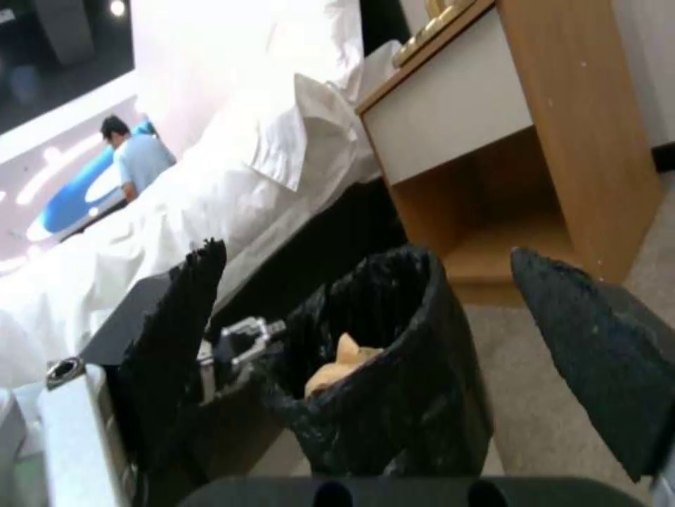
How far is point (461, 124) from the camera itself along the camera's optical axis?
62.0cm

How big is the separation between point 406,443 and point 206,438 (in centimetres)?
60.0

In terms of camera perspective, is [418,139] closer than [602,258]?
No

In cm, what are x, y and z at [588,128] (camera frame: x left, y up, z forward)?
(-43.7, 16.6, 59.4)

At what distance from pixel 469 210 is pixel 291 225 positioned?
0.531 m

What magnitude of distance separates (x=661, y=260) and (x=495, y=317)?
28.3 cm

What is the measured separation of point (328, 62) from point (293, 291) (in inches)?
18.80

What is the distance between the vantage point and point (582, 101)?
23.20 inches

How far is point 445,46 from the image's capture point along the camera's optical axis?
576mm

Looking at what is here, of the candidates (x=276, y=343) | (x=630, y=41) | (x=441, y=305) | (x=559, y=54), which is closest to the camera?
(x=441, y=305)

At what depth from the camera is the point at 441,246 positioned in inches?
36.58

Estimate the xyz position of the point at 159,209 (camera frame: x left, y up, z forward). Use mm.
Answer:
(348, 66, 659)

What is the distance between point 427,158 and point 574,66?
273 millimetres

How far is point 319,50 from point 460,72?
487 mm

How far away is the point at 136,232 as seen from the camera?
2.079 ft

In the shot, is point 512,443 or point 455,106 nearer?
point 512,443

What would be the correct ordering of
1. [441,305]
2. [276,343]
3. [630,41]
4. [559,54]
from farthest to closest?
1. [630,41]
2. [559,54]
3. [276,343]
4. [441,305]

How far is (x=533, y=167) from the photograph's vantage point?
2.915 feet

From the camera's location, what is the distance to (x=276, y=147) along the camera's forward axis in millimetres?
711

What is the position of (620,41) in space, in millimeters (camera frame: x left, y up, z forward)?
(-557, 317, 671)

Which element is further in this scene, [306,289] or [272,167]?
[306,289]

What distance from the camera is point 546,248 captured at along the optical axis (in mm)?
679

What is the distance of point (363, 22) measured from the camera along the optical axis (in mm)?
1071
